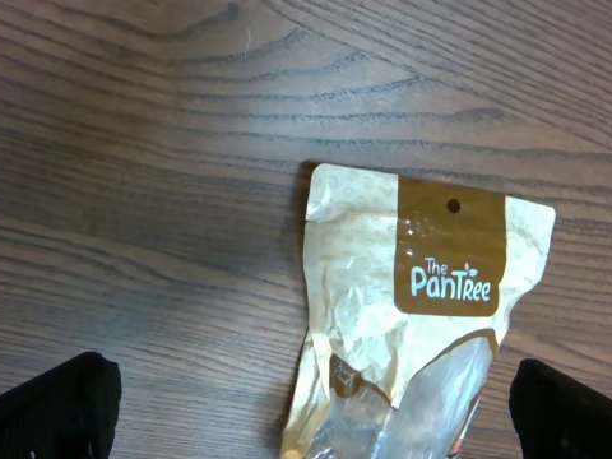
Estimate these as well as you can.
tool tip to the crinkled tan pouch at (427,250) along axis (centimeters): 11
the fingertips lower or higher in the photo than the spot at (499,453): higher
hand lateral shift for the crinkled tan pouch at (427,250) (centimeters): right: 6
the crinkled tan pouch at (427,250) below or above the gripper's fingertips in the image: above
